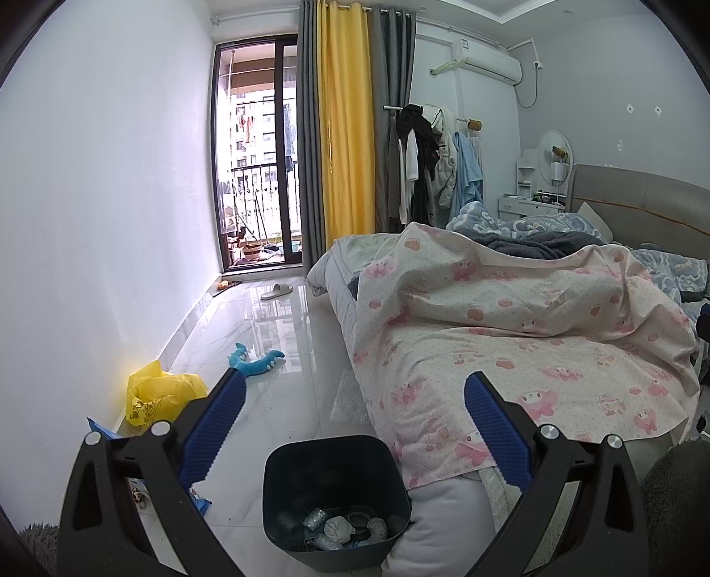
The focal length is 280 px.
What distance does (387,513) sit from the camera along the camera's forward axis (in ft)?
1.497

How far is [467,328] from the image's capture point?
45.8 cm

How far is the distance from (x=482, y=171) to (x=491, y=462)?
2307mm

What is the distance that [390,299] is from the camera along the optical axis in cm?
50.7

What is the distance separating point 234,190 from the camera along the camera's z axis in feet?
8.959

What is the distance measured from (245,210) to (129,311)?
2361 millimetres

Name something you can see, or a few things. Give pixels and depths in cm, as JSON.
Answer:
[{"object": "dark bin", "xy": [333, 494], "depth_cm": 50.7}, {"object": "crumpled yellow plastic bag", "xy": [161, 396], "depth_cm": 68.8}, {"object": "bed", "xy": [511, 338], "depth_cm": 44.2}]

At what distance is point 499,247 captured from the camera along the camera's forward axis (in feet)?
1.865

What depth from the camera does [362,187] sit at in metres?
2.029

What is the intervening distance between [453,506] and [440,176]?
7.490ft

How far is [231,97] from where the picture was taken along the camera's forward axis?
2.369m

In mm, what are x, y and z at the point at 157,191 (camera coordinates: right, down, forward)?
(-987, -495, 1057)

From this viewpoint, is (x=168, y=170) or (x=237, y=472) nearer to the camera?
(x=237, y=472)

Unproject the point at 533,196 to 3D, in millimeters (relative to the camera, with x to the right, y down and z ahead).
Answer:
(1749, -915, 2180)

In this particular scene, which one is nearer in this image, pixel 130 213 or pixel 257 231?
pixel 130 213

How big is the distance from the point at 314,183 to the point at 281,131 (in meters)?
0.662

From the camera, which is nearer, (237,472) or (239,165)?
(237,472)

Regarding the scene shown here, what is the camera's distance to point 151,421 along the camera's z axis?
0.604 metres
